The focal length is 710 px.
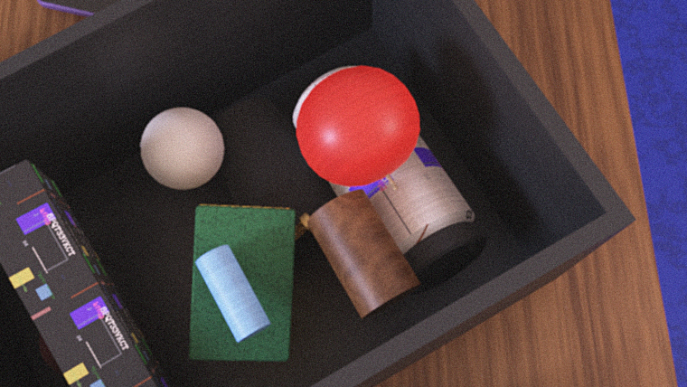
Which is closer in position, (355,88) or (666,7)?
(355,88)

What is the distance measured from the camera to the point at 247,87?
571 mm

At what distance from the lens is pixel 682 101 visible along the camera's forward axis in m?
1.495

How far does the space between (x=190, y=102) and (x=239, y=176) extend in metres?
0.089

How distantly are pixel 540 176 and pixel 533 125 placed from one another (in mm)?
43

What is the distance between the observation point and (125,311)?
45.9 centimetres

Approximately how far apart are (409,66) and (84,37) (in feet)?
0.810

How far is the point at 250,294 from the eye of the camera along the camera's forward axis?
0.401m

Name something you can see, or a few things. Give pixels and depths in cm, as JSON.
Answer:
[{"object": "cylinder", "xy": [362, 252], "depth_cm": 40.4}, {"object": "box", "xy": [70, 295], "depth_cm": 39.4}, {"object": "ball", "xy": [182, 148], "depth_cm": 46.5}]

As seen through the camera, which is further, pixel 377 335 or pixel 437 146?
pixel 437 146

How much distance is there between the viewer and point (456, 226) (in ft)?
1.413

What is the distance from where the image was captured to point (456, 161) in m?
0.557

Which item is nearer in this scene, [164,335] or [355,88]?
[355,88]

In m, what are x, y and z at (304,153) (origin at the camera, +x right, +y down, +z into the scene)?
(-0.023, -0.023, 0.409)

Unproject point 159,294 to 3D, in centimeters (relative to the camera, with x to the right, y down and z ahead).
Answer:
(-13.9, 7.6, 53.7)

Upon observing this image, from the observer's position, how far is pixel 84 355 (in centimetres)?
39.1

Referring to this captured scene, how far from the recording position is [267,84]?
584 mm

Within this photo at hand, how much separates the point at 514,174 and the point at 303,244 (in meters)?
0.168
